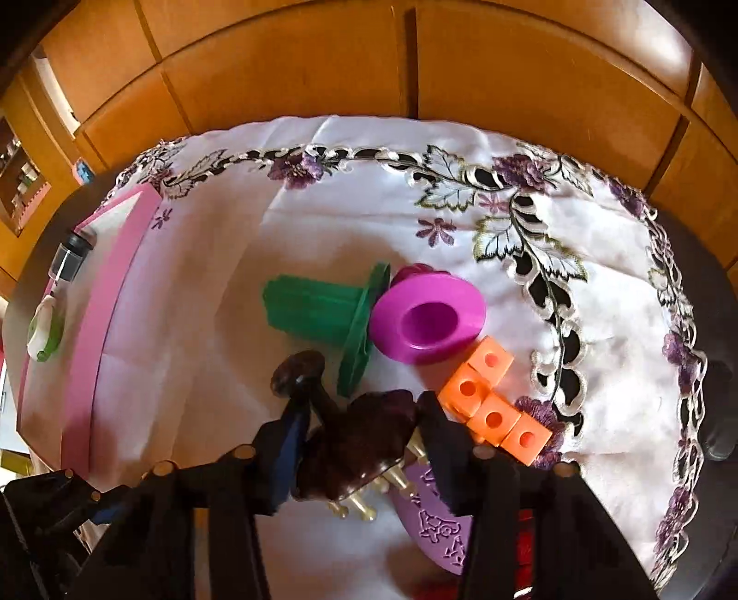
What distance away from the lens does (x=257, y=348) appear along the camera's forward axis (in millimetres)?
160

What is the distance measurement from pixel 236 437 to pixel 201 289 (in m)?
0.108

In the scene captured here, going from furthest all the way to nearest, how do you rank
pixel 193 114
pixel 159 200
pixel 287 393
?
pixel 193 114, pixel 159 200, pixel 287 393

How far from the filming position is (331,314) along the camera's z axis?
13.1 cm

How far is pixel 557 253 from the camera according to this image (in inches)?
6.66

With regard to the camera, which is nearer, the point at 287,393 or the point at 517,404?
the point at 287,393

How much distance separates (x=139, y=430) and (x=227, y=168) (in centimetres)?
25.9

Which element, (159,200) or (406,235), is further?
(159,200)

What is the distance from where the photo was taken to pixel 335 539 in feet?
0.367

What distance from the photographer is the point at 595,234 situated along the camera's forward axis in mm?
173

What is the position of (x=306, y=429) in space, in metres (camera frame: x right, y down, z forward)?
(-0.021, 0.041, 0.102)

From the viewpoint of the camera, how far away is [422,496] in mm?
101

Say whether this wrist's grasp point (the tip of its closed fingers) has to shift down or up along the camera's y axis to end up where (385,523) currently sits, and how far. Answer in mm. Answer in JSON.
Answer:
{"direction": "down", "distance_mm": 62}

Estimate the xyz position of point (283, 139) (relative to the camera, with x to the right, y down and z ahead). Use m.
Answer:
(-0.087, -0.202, 0.258)

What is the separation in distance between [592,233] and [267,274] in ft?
0.860

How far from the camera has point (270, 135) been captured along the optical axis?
0.268 metres

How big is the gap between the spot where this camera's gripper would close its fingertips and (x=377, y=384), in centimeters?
1.9

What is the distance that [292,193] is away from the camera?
21.3 centimetres

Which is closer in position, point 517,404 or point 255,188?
point 517,404

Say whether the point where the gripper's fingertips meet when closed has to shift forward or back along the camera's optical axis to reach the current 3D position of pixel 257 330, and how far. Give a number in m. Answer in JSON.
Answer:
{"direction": "forward", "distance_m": 0.035}

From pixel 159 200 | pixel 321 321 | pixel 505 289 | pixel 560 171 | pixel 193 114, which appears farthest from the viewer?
pixel 193 114

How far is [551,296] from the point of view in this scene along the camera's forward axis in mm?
158

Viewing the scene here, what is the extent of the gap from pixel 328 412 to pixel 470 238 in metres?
0.148

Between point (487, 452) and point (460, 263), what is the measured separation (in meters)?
0.129

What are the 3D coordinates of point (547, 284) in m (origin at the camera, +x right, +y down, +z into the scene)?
(0.124, -0.026, 0.161)

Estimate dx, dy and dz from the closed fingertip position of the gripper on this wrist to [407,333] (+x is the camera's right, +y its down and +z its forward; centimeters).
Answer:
(2.1, -3.1, 0.7)

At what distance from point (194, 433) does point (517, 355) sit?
19.5 cm
